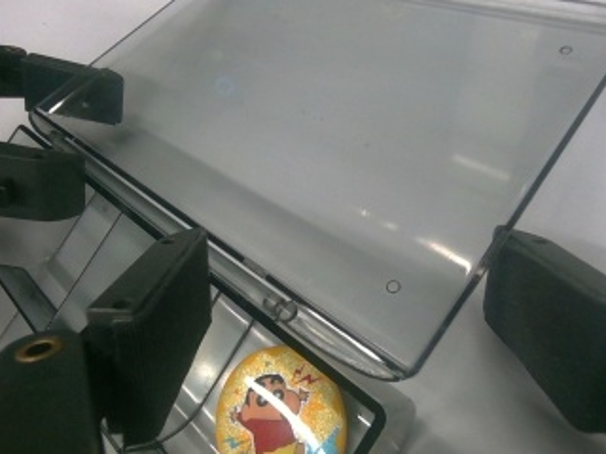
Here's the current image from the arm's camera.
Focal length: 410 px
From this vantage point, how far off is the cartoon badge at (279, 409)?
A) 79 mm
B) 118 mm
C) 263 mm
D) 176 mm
B)
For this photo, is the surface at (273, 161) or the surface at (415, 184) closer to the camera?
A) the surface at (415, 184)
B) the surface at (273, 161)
A)
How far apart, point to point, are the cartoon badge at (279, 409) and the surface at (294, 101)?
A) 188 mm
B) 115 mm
B)
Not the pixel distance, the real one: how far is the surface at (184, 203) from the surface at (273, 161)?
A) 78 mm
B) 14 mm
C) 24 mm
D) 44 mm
D)
